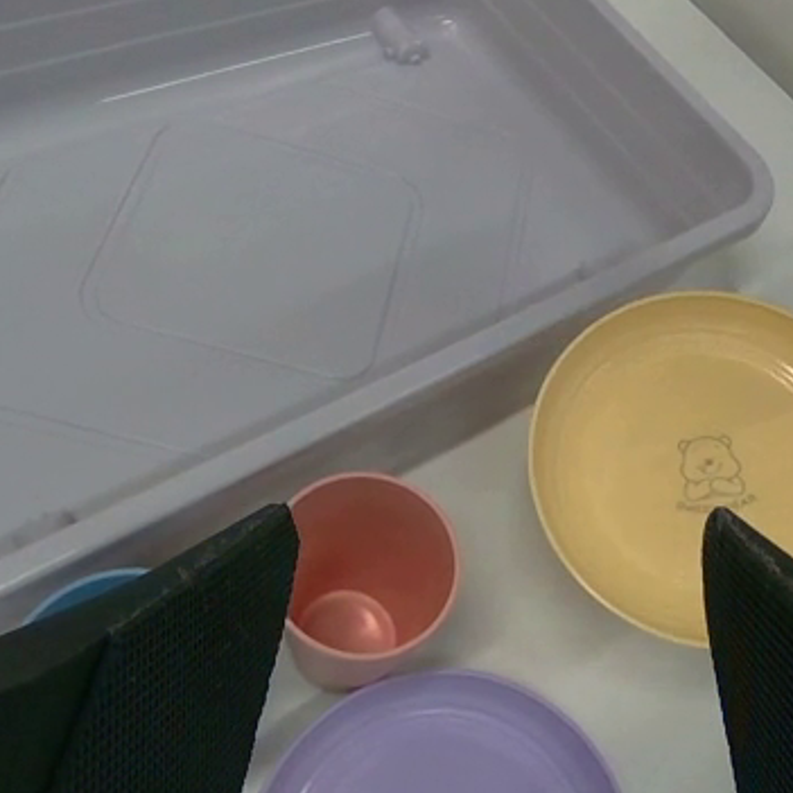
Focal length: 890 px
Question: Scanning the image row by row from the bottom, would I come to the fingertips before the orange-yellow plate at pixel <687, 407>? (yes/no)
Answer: Yes.

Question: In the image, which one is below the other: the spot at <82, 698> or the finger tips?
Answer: The spot at <82, 698>.

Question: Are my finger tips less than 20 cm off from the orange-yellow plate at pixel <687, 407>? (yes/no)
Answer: No.

